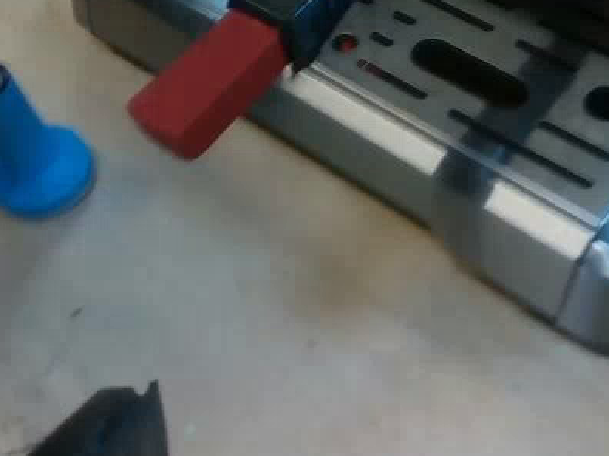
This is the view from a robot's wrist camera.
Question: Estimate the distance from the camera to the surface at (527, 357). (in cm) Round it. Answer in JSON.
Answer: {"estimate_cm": 38}

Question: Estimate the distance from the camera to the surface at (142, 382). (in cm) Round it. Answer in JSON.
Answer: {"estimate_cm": 40}

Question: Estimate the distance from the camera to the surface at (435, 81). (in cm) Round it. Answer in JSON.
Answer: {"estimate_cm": 39}

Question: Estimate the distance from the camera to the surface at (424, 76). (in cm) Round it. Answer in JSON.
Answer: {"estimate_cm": 39}

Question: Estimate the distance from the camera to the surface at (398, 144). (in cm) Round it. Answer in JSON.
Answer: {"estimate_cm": 38}

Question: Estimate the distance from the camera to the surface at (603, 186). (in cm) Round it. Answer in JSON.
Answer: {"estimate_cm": 35}

